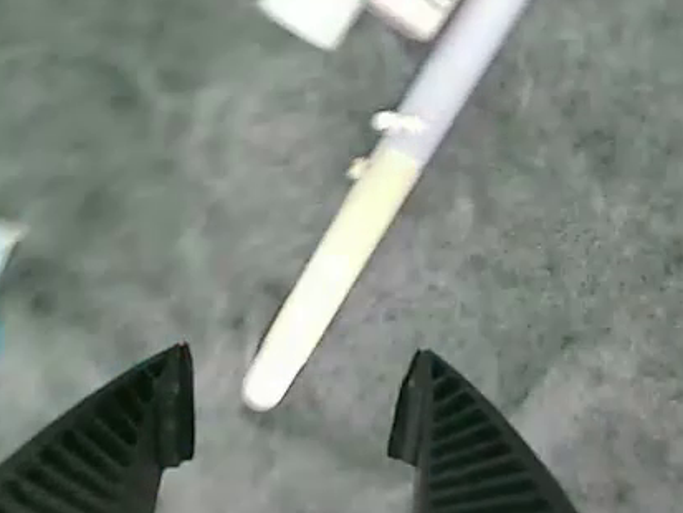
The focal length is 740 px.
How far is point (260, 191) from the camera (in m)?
0.188
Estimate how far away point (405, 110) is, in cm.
18.2
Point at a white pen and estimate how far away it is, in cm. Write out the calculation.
Position in the image: (468, 47)
Endpoints: (381, 115), (436, 149)
Size in the image = √((436 − 381)² + (149 − 115)²) = 65 px
Real size ≈ 1.6 cm
Depth = focal length × real size / size in the image = 740 × 1.6 / 65 = 18.2 cm
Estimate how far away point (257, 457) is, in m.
0.202
